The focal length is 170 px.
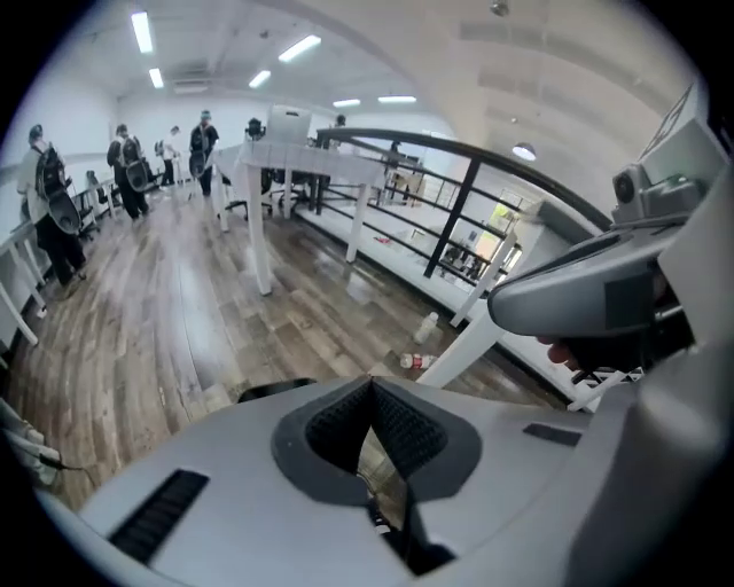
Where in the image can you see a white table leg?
(473, 343)

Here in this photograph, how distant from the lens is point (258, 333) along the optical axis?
2.407ft

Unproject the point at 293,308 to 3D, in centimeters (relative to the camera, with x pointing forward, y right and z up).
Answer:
(89.7, -42.3, -9.9)

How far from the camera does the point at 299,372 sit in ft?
2.142

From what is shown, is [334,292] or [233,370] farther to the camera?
[334,292]

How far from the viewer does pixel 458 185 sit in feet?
2.957

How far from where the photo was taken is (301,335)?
0.787 meters

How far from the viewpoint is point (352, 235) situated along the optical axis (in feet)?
4.161

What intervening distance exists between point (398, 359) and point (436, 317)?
279 mm

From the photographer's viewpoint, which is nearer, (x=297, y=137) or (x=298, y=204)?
(x=297, y=137)

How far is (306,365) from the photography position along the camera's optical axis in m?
0.683

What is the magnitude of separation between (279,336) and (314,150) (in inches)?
34.25

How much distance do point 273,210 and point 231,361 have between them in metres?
2.070

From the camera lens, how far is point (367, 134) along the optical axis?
1085 millimetres

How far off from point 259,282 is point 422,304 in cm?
103.5

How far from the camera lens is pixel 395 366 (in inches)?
30.56

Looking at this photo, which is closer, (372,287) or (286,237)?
(372,287)

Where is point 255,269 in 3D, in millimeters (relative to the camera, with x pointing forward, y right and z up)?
(1059, -791, 142)
